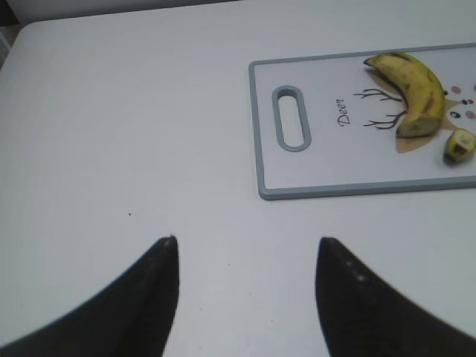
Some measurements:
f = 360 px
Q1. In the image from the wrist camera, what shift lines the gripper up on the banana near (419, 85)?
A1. 20.0 cm to the right, then 1.4 cm up.

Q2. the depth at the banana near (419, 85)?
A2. 42.0 cm.

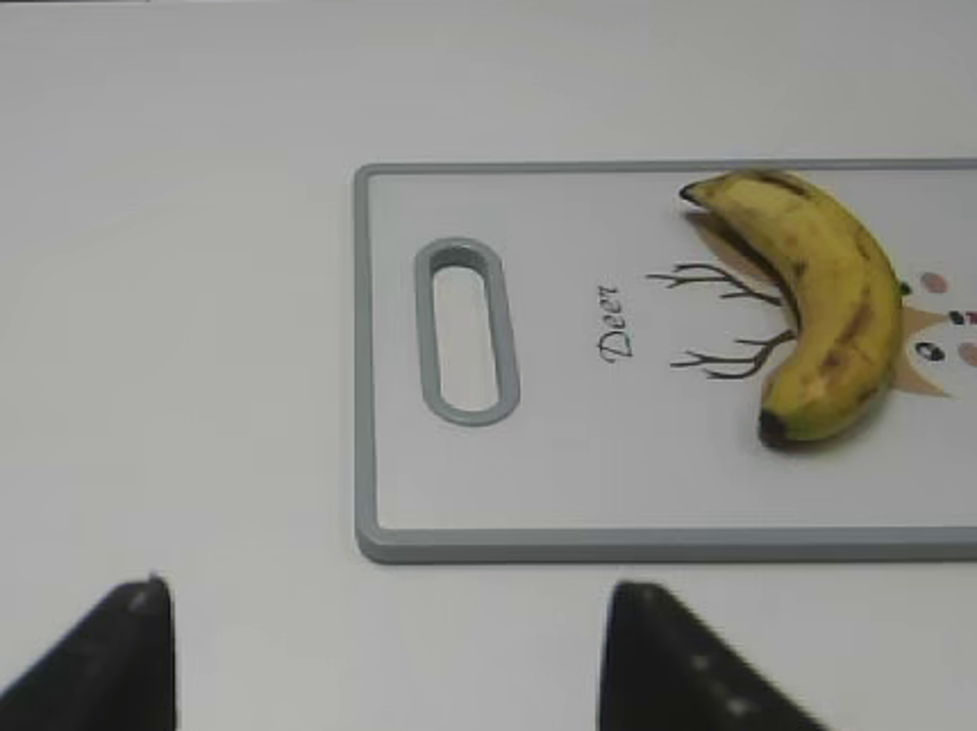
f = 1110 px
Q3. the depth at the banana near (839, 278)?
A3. 44.4 cm.

